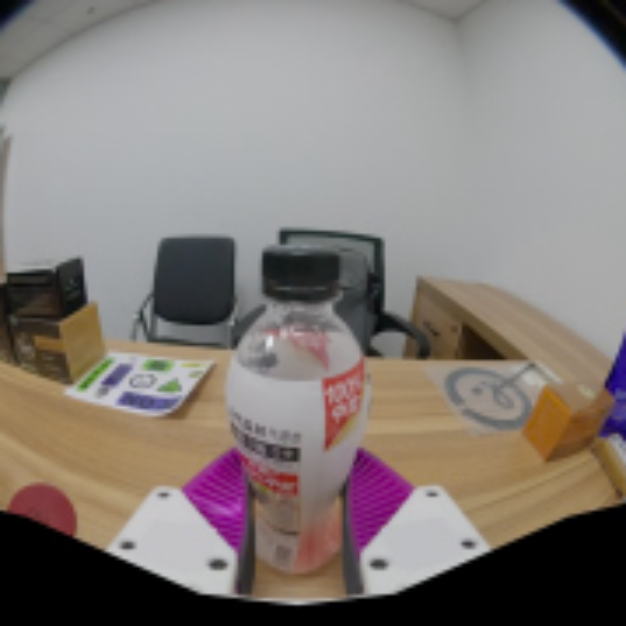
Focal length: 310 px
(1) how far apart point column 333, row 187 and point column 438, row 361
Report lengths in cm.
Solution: Around 120.1 cm.
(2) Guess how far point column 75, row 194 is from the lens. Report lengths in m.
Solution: 1.316 m.
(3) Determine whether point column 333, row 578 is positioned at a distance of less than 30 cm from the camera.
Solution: yes
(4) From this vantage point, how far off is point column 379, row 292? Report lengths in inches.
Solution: The camera is 44.3 in from point column 379, row 292.
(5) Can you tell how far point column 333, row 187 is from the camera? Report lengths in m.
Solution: Close to 1.456 m.
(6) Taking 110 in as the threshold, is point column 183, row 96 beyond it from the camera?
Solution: no
